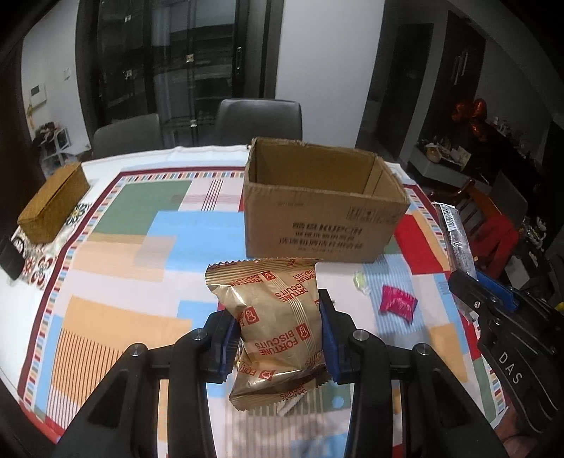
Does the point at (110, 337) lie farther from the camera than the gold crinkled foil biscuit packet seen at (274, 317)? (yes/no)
yes
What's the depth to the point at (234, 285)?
Estimated at 9.8 centimetres.
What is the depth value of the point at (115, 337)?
Close to 23.7 centimetres.
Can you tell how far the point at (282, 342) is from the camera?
8.8 centimetres, roughly.
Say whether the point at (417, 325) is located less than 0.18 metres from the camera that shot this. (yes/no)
no
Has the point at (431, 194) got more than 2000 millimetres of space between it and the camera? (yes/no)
no
